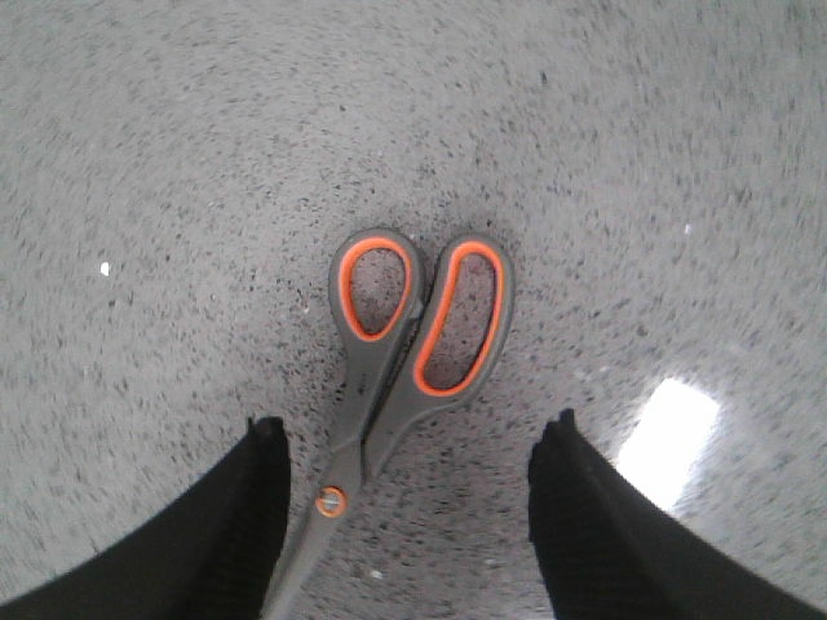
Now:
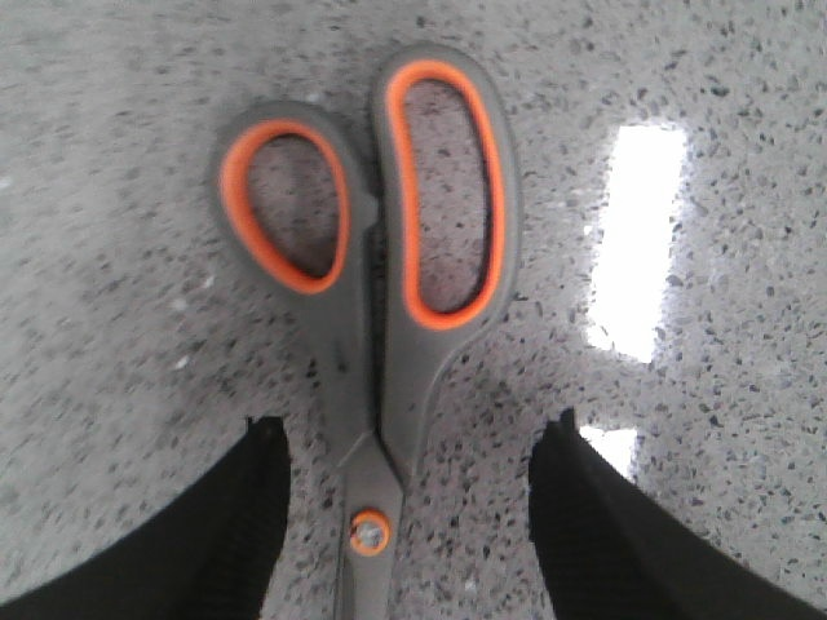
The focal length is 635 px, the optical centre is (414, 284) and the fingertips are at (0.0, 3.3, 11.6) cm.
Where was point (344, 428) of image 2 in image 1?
[344, 430]
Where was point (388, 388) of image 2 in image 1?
[381, 416]
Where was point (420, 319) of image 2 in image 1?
[417, 383]
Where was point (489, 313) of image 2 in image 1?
[457, 397]
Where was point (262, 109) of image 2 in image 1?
[382, 230]
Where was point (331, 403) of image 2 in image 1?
[343, 412]
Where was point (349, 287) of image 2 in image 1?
[385, 347]
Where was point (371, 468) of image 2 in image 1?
[348, 462]
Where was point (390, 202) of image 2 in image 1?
[430, 309]
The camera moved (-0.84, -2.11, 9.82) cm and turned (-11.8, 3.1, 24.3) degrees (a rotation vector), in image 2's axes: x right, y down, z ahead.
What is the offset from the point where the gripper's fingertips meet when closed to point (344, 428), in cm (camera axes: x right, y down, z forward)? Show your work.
Same point in image 1: (344, 430)
Lens distortion: small
With the camera's turn undone = (344, 430) rotated by (11.8, -3.1, -24.3) degrees = (350, 323)
Shift in y = 323 - 428 = -105 px
Pixels from centre = 323 - 284 = 39 px
Depth = (focal length · move down - pixels from centre · move ahead) / shift = (635 · (-2.11) - 39 · 9.82) / (-105) = (-1339.85 - 382.98) / (-105) = -1722.83 / (-105) = 16.4 cm
Right of the camera = (x - centre x) · depth / focal length = (344 - 414) · 16.4 / 635 = -1.8 cm
Down from the camera = (y - centre y) · depth / focal length = (428 - 284) · 16.4 / 635 = 3.7 cm
Offset = (right, down, depth) - fingertips = (-1.8, 3.7, 16.4) - (0.0, 3.3, 11.6) = (-1.8, 0.4, 4.8) cm
Between the fingers? no
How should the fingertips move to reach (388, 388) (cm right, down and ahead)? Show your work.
Same point in image 1: (381, 416)
Lens distortion: small
With the camera's turn undone = (381, 416) rotated by (11.8, -3.1, -24.3) degrees = (378, 296)
Shift in y = 296 - 388 = -92 px
Pixels from centre = 296 - 284 = 12 px
Depth = (focal length · move down - pixels from centre · move ahead) / shift = (635 · (-2.11) - 12 · 9.82) / (-92) = (-1339.85 - 117.84) / (-92) = -1457.69 / (-92) = 15.8 cm
Right of the camera = (x - centre x) · depth / focal length = (388 - 414) · 15.8 / 635 = -0.6 cm
Down from the camera = (y - centre y) · depth / focal length = (388 - 284) · 15.8 / 635 = 2.6 cm
Offset = (right, down, depth) - fingertips = (-0.6, 2.6, 15.8) - (0.0, 3.3, 11.6) = (-0.6, -0.7, 4.2) cm
Between the fingers? no
